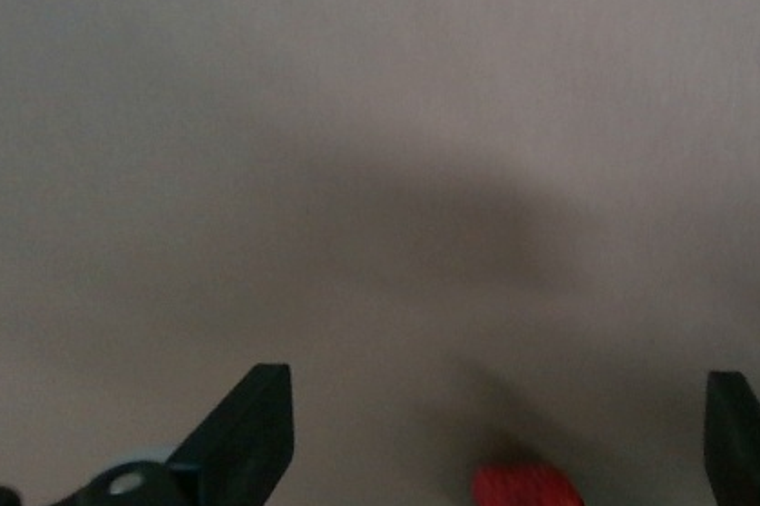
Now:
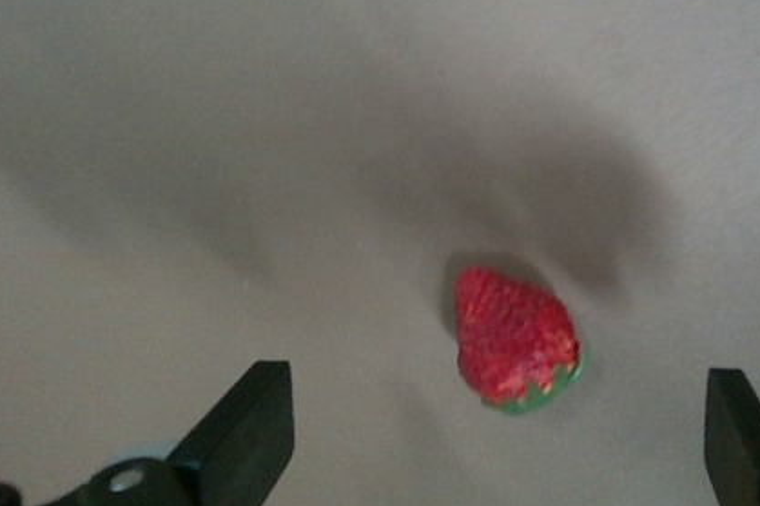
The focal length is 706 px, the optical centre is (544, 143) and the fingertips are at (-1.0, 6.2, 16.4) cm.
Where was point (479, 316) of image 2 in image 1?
out of view
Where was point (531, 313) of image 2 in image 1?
[535, 496]
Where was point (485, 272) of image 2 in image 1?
[489, 469]
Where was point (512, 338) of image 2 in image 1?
out of view
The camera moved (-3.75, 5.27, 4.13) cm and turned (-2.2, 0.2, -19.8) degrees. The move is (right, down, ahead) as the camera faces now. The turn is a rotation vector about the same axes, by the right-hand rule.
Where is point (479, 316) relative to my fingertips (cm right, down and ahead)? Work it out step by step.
In image 1: out of view, so can't triangulate
Depth by eye ≈ 17.9 cm
Right of the camera = (x - centre x) * depth / focal length = (479 - 544) * 17.9 / 706 = -1.6 cm
Down from the camera = (y - centre y) * depth / focal length = (316 - 143) * 17.9 / 706 = 4.4 cm
From the fingertips = (right, down, depth) - fingertips = (-1.6, 4.4, 17.9) - (-1.0, 6.2, 16.4) = (-0.6, -1.8, 1.5) cm
Between the fingers? no
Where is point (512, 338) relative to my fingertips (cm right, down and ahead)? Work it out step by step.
In image 1: out of view, so can't triangulate
Depth by eye ≈ 17.3 cm
Right of the camera = (x - centre x) * depth / focal length = (512 - 544) * 17.3 / 706 = -0.8 cm
Down from the camera = (y - centre y) * depth / focal length = (338 - 143) * 17.3 / 706 = 4.8 cm
From the fingertips = (right, down, depth) - fingertips = (-0.8, 4.8, 17.3) - (-1.0, 6.2, 16.4) = (0.2, -1.4, 0.9) cm
Between the fingers? maybe
